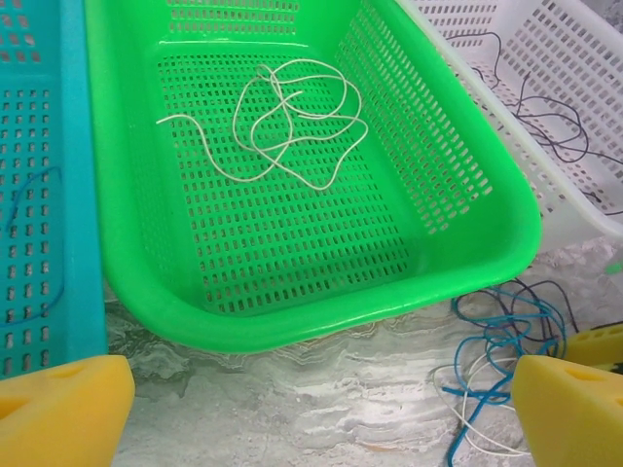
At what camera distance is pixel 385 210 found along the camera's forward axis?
1.117 feet

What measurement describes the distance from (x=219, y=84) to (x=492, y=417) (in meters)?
0.369

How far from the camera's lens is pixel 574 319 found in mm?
336

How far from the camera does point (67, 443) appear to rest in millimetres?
72

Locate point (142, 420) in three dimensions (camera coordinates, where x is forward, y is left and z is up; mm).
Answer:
(222, 102, -110)

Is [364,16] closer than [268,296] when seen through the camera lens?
No

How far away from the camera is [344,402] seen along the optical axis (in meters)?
0.254

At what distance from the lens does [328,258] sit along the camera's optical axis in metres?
0.302

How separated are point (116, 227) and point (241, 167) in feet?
0.535

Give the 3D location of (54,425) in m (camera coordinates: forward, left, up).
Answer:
(0.068, 0.048, -0.035)

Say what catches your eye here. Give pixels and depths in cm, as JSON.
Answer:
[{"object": "green basket", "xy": [292, 326], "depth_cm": 17.4}]

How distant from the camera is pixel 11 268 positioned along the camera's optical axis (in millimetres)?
246

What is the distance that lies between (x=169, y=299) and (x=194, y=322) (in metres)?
0.015

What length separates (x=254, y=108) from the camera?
36.5 centimetres

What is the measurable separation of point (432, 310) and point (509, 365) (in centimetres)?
7.2

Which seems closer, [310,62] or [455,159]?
[455,159]

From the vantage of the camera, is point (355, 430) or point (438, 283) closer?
point (438, 283)

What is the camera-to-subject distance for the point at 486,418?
10.68 inches
